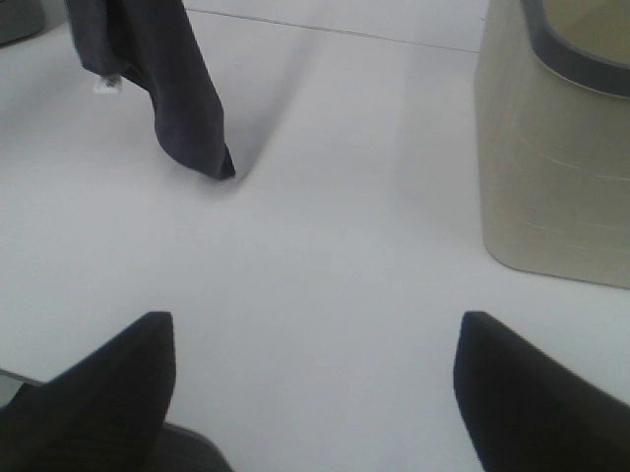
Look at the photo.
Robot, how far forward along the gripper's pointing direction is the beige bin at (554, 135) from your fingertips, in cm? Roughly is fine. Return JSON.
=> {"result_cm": 23}
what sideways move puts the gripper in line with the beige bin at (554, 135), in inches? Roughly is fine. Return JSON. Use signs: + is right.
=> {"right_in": 7}
